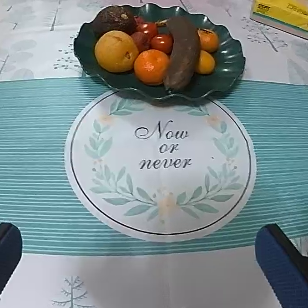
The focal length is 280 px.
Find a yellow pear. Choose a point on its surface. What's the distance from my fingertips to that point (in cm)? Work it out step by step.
Where the fingertips would meet: pixel (134, 220), depth ~ 13.1 cm
Yellow pear: pixel (115, 51), depth ~ 32.2 cm
Ahead = object depth - fingertip depth = 32.2 - 13.1 = 19.1 cm
Right of the fingertips ~ -2.3 cm
Down from the fingertips ~ -15.0 cm
Distance = sqrt(ahead**2 + right**2 + down**2) = sqrt(19.1**2 + (-2.3)**2 + (-15.0)**2) = 24.4 cm
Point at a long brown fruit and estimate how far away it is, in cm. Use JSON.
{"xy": [183, 51], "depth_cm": 30.8}
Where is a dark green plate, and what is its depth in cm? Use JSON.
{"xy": [228, 67], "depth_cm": 36.0}
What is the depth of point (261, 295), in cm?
20.0
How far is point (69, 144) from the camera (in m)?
0.290
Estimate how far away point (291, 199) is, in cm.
25.7
